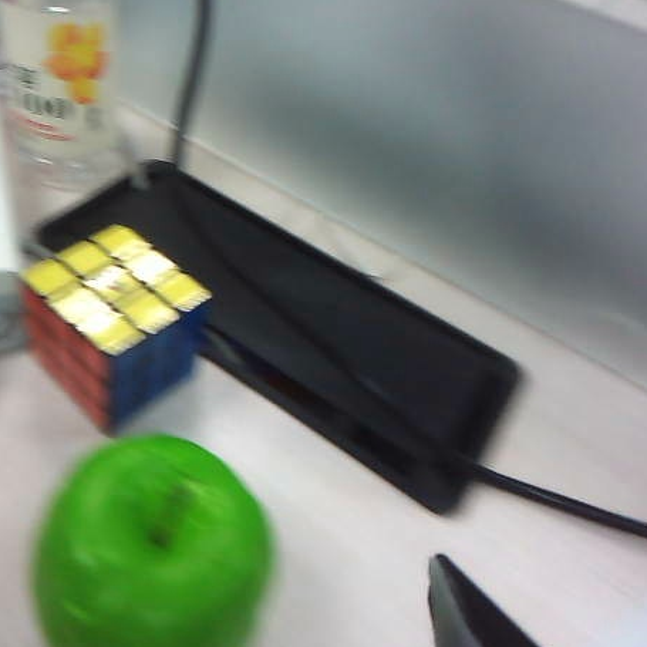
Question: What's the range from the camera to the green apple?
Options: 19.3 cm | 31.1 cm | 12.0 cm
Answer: 19.3 cm

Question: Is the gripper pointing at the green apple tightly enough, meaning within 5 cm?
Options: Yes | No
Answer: No

